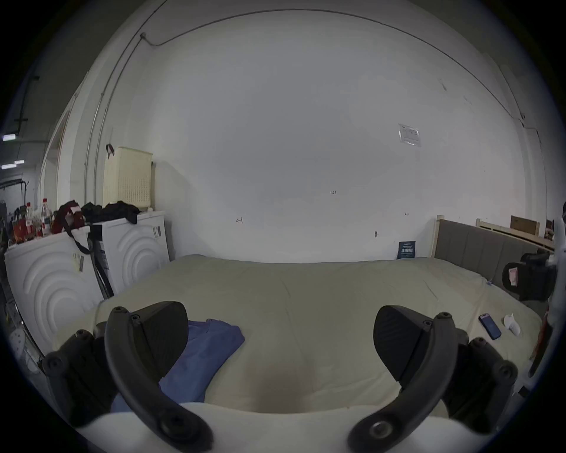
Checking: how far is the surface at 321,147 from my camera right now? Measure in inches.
40.5 in.
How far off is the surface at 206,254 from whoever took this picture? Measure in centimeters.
120.3 cm.
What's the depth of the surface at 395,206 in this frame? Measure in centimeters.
104.9 cm.
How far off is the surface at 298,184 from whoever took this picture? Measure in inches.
42.4 in.
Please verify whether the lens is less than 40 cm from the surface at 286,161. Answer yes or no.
No.
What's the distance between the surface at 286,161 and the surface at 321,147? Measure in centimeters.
25.6 cm.
